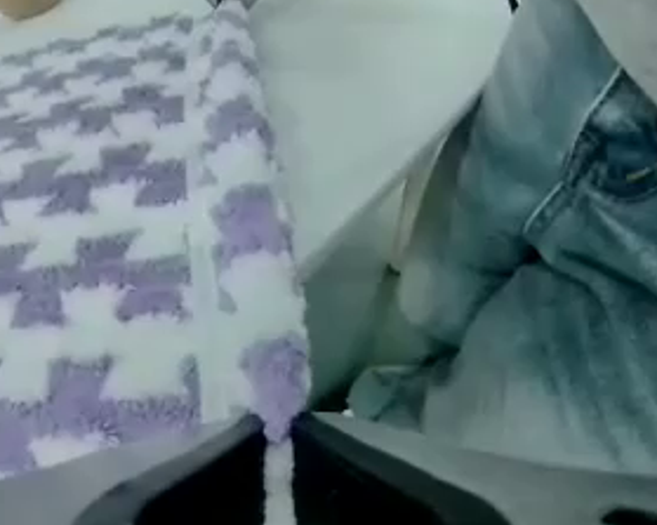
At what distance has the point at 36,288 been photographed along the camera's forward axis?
0.119m

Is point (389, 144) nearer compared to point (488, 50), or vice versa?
point (389, 144)

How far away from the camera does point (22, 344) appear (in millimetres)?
110

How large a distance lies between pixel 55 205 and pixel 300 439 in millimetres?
145

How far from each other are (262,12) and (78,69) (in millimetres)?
158

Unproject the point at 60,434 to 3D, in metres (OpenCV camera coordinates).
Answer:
(-0.094, 0.065, 0.101)

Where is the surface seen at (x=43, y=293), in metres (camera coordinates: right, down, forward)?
(-0.115, 0.014, 0.119)

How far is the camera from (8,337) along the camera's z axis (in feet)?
0.360

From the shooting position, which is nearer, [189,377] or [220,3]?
[189,377]

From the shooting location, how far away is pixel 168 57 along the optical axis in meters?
0.203

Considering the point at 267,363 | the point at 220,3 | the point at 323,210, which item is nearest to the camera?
the point at 267,363

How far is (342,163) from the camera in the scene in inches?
6.80

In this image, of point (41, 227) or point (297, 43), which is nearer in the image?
point (41, 227)

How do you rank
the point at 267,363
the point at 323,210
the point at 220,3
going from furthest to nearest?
the point at 220,3, the point at 323,210, the point at 267,363

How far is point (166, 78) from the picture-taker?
0.189 metres

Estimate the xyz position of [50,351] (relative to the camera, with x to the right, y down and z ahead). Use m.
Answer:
(-0.105, 0.036, 0.111)

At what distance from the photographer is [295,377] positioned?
10.6 cm

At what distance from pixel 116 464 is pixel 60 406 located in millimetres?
67

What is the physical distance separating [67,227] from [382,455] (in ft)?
0.491

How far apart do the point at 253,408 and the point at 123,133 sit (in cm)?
15.1

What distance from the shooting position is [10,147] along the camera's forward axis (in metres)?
0.148

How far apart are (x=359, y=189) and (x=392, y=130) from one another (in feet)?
0.164

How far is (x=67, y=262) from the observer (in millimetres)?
125
